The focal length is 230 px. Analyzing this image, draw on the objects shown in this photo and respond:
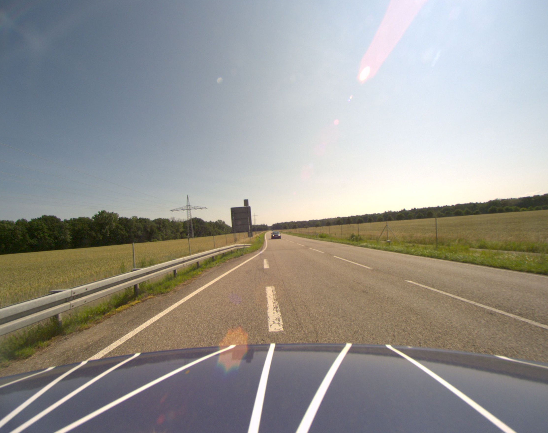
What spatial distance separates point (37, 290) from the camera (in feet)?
33.2

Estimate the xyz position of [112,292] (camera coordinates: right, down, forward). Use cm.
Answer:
(-305, 143, 415)

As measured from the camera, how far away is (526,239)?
49.6 feet

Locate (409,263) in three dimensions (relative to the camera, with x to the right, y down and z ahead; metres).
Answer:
(6.66, 2.31, 10.92)

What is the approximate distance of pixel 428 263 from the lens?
10665 mm

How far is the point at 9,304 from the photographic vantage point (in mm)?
8980

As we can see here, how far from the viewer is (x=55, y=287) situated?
1103 centimetres

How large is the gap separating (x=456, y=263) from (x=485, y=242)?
9.73m

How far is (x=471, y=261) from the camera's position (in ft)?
34.7

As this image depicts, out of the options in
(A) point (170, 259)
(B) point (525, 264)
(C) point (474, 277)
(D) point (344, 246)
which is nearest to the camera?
(C) point (474, 277)

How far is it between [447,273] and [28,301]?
57.4 ft

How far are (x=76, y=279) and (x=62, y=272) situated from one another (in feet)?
28.6

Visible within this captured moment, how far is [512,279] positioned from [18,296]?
18.7 m

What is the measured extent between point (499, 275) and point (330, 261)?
272 inches

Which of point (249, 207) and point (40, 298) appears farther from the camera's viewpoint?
point (249, 207)

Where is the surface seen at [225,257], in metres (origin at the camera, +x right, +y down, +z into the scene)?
(-2.89, 2.44, 13.14)

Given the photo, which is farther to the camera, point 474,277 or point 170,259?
point 170,259

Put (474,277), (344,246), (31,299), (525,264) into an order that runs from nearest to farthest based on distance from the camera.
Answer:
(474,277) → (525,264) → (31,299) → (344,246)

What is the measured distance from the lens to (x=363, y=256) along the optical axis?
46.3 ft

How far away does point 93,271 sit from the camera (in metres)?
15.5

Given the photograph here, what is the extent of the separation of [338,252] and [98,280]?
642 inches

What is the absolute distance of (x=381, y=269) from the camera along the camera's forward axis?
969cm
